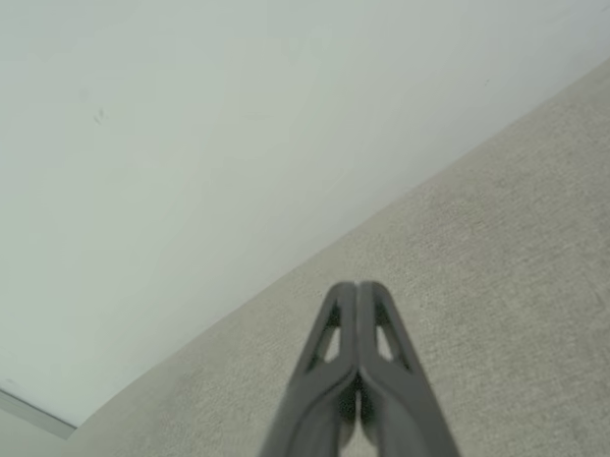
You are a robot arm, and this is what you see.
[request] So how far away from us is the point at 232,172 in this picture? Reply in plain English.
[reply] In this image, the depth of the point at 232,172 is roughly 0.673 m.
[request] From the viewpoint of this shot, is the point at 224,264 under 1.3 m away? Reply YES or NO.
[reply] YES.
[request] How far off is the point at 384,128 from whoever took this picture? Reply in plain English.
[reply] From the lens, the point at 384,128 is about 0.612 m away.
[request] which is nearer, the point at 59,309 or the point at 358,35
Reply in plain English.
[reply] Looking at the point at 59,309 and the point at 358,35, what sits nearer the lens is the point at 358,35.
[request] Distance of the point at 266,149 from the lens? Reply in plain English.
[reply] The picture puts the point at 266,149 at a depth of 0.648 m.
